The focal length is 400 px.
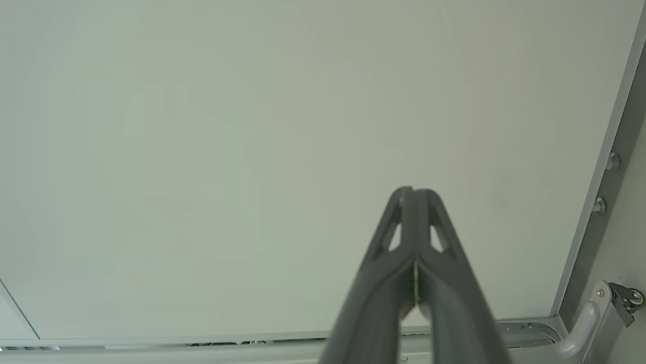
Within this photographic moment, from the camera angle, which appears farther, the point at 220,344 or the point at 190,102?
the point at 220,344

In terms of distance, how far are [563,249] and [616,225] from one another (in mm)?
114

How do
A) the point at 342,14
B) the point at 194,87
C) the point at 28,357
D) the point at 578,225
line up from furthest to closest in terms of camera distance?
1. the point at 28,357
2. the point at 578,225
3. the point at 194,87
4. the point at 342,14

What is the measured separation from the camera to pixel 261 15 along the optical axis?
581mm

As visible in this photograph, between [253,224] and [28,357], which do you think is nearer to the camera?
[253,224]

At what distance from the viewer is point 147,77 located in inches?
24.95

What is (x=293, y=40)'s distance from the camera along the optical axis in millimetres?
595

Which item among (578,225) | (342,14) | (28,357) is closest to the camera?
(342,14)

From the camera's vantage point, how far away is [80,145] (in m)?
0.70

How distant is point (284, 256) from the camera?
2.635 feet

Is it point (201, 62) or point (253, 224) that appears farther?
point (253, 224)

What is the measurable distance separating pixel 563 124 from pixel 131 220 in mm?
773

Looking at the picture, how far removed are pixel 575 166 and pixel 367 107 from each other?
39.5 centimetres

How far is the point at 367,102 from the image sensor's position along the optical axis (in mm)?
634

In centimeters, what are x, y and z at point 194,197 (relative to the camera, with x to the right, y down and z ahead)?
(-21.7, 2.6, 74.1)

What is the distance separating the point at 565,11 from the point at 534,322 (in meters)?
0.68

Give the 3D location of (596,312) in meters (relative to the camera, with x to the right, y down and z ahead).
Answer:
(0.502, 0.245, 0.661)

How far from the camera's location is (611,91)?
1.884ft

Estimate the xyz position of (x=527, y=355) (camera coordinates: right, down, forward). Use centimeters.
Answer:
(40.4, 34.9, 74.1)

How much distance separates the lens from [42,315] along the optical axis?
3.024 feet

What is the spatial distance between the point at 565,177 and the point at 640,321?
296mm

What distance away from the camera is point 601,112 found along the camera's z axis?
0.59 metres

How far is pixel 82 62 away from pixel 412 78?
0.48 m
